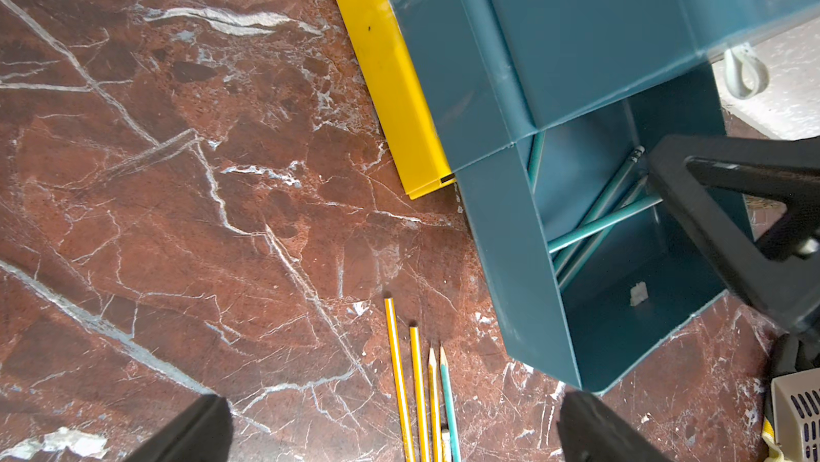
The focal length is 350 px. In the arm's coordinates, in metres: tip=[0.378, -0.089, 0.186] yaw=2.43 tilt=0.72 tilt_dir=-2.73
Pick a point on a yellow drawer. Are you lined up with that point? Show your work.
Yellow drawer: at (384, 69)
Spot straight below the gripper: (309, 328)
Offset right in the image: about 0.035 m
Offset up in the image: about 0.166 m
Image right, in the arm's axes = (cos(yaw), sin(yaw)) = (cos(2.43), sin(2.43)) = (-0.757, 0.653)
Image up, in the arm's axes = (-sin(yaw), cos(yaw)) = (-0.653, -0.757)
Move = offset right * image right + offset up * image up = 0.035 * (-0.757, 0.653) + 0.166 * (-0.653, -0.757) = (-0.135, -0.103) m
Target = tip + move = (0.378, -0.089) + (-0.135, -0.103) = (0.243, -0.192) m
Length of the move = sqrt((-0.135)^2 + (-0.103)^2) = 0.170 m
Lined up (within 0.02 m)? 0.170 >= 0.02, so no
